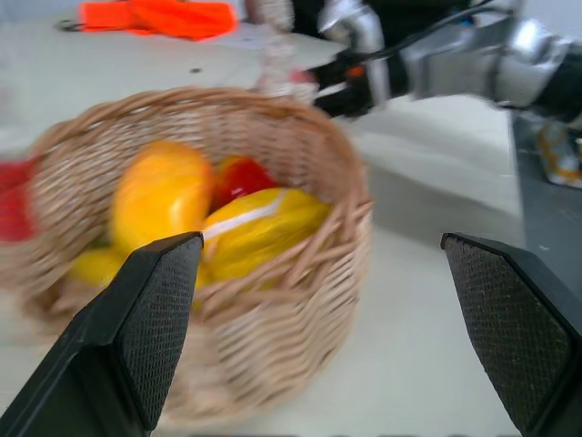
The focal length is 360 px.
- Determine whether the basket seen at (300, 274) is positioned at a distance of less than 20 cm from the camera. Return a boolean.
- true
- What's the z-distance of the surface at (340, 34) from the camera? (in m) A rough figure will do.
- That's 0.32 m.
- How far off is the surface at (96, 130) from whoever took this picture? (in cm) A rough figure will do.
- 24 cm.
